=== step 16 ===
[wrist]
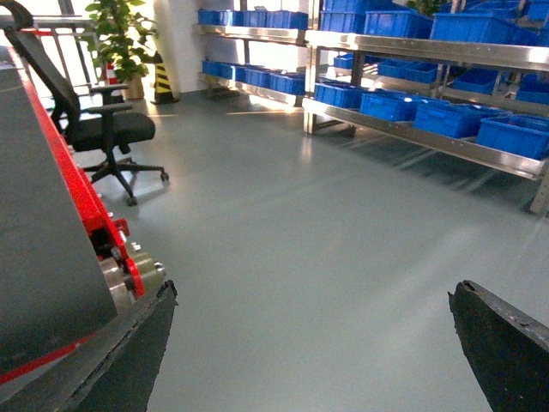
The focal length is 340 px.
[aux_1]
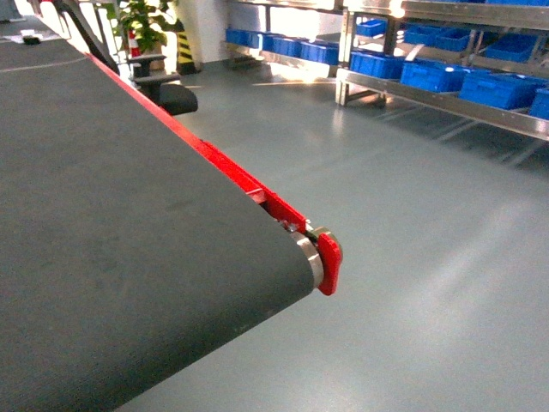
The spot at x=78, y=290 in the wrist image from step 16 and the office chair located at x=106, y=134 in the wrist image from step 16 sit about 1.80 m from each other.
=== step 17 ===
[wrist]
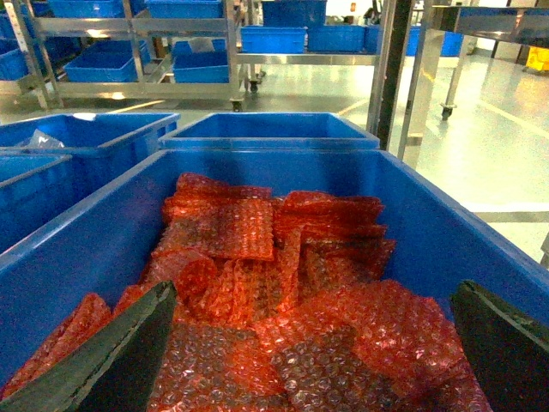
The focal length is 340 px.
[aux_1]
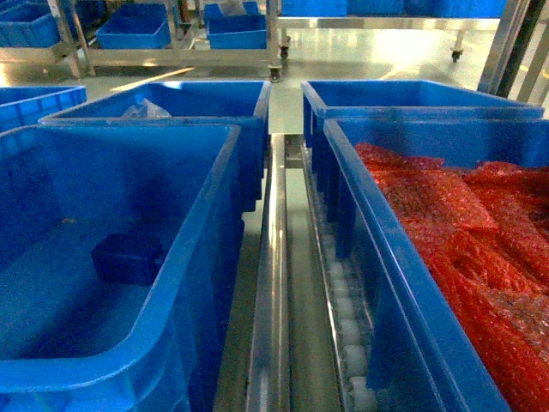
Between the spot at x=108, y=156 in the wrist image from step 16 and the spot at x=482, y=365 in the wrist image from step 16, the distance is 2.35 m.
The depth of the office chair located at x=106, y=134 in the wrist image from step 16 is 1.97 m.
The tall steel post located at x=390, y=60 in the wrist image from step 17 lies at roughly 0.73 m from the camera.
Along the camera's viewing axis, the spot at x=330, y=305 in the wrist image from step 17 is 0.28 m out.
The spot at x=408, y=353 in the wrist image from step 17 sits 0.23 m from the camera.
